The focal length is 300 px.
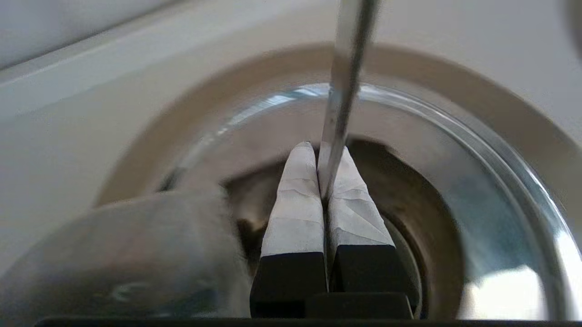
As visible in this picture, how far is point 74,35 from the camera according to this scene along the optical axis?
0.789 ft

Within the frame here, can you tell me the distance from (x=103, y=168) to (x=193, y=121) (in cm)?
7.5

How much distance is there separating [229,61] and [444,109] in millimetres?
170

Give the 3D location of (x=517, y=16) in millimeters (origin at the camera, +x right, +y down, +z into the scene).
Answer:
(175, -117, 226)

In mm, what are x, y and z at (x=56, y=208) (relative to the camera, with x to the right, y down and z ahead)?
(-167, 29, 207)

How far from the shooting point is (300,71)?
23.1 centimetres

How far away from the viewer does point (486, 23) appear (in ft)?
0.745

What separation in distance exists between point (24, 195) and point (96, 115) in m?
0.078

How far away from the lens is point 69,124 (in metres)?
0.238

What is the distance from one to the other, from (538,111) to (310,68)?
0.157 metres

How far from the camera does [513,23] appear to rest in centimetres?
22.4

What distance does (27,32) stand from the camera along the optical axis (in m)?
0.227

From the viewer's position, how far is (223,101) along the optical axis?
0.227 meters

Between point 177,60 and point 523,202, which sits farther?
point 177,60

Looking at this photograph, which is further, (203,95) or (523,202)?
(203,95)

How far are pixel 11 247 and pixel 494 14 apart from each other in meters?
0.394

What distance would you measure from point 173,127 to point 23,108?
0.138m

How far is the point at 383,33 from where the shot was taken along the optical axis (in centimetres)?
23.8

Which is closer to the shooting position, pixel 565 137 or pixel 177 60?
pixel 565 137

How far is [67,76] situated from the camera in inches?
9.62

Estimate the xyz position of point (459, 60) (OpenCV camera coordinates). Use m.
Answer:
(0.125, -0.080, 0.218)
